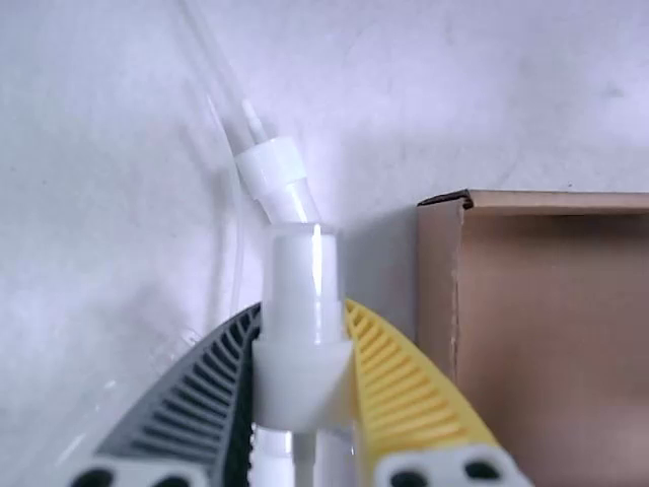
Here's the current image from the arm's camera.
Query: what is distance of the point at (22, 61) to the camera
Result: About 7 inches
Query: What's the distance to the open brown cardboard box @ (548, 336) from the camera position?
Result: About 8 inches
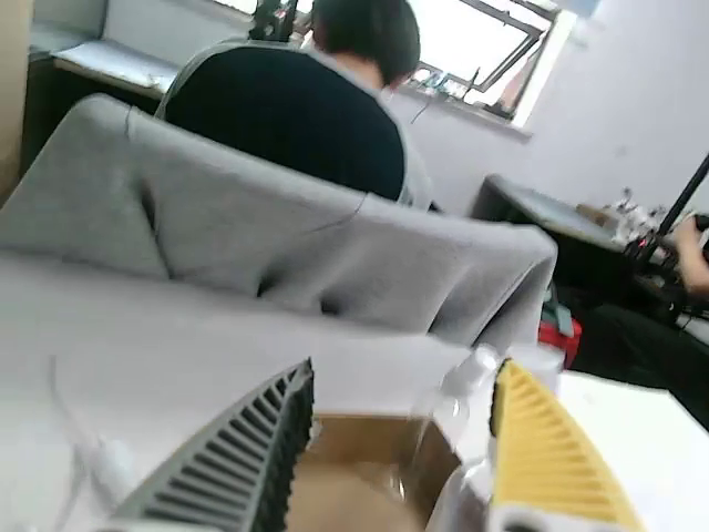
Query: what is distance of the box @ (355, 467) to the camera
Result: About 16 inches
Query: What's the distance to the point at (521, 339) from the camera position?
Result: About 24 inches
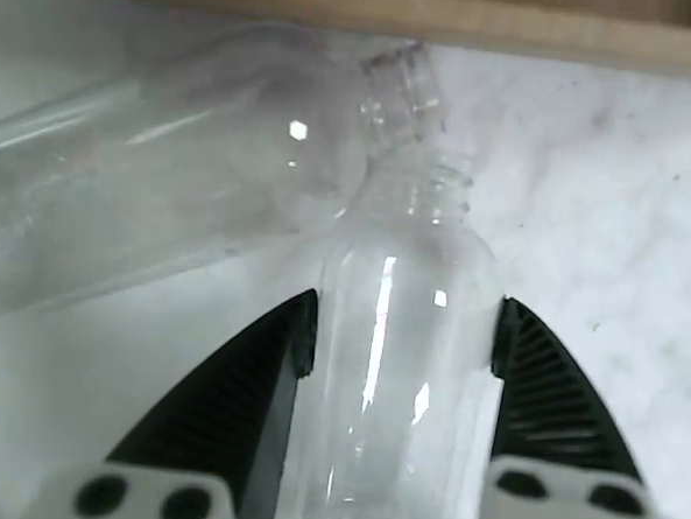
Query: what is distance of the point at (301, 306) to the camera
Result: About 5 inches
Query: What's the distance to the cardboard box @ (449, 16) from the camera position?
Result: About 4 inches
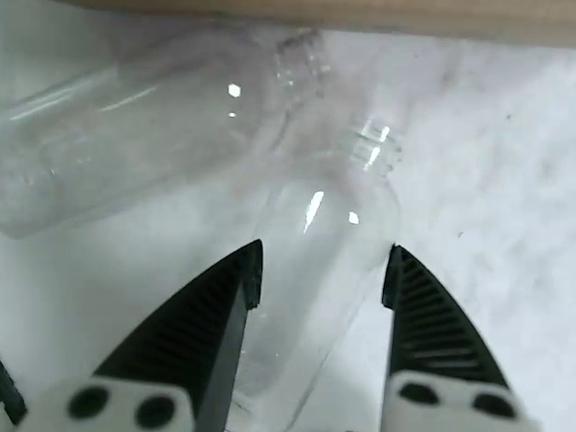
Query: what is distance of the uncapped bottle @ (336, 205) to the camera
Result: About 6 inches
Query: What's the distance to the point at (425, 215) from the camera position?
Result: About 6 inches
